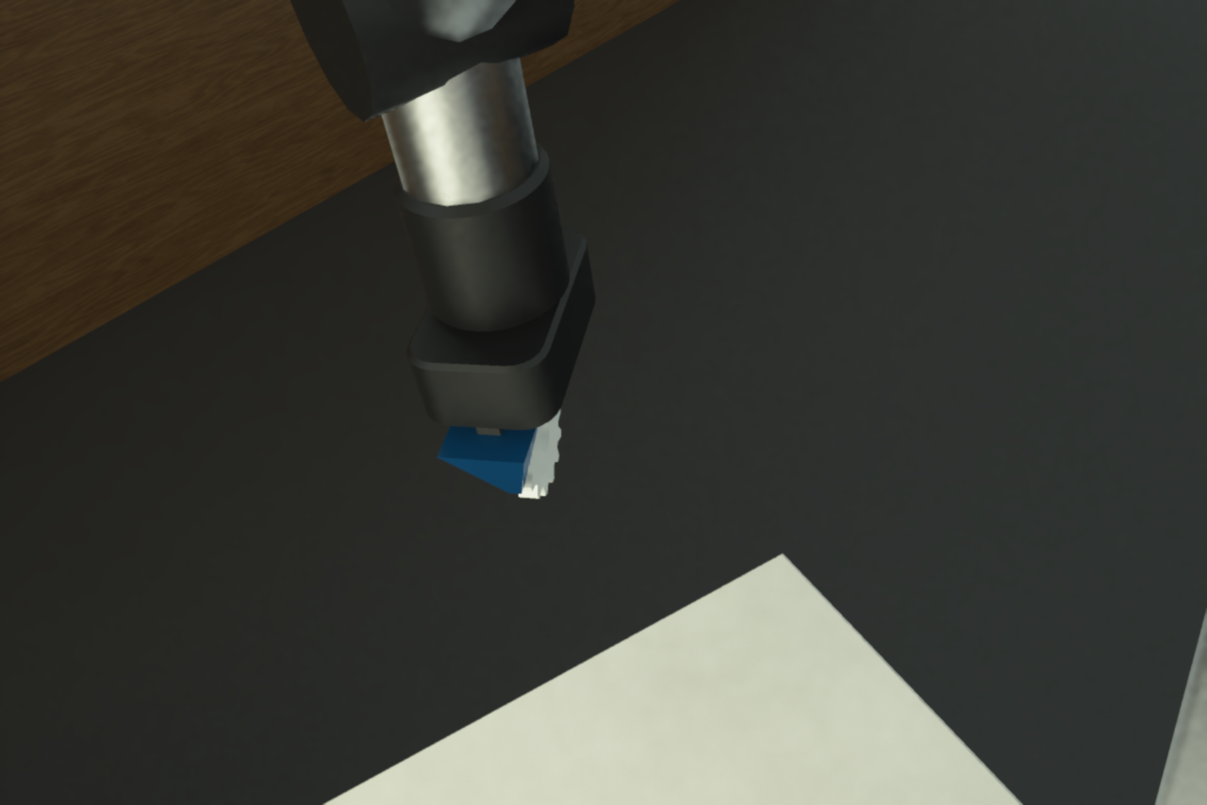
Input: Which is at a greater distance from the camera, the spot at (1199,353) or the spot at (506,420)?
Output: The spot at (1199,353).
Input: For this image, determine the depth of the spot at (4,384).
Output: 2.47 metres.
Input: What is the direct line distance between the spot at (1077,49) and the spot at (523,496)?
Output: 2.83 metres.
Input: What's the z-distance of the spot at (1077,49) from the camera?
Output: 2.78 metres.
